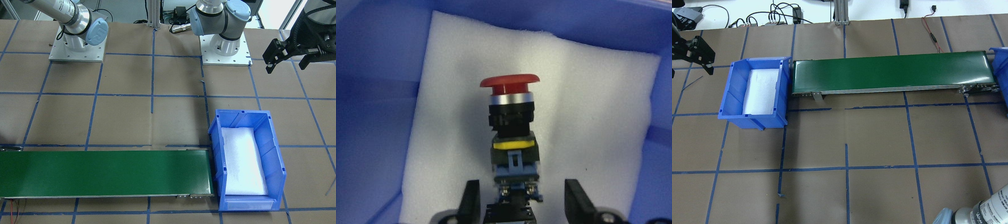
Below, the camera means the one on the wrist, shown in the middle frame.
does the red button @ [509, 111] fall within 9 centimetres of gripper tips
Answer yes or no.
Yes
